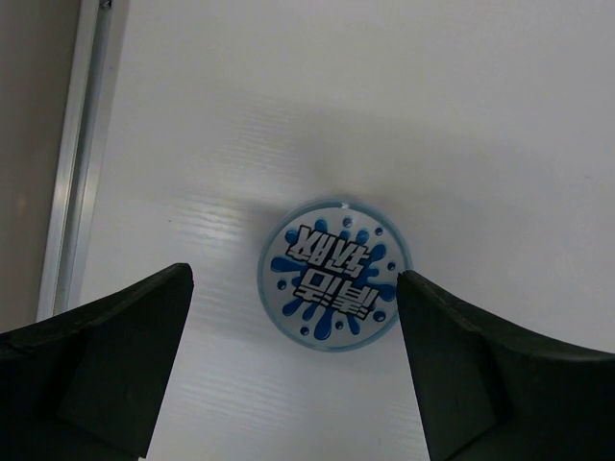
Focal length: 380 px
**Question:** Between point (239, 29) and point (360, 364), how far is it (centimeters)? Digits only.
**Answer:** 20.6

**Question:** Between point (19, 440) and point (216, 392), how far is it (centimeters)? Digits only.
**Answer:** 17.2

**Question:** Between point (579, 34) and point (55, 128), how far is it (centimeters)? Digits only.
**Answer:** 31.1

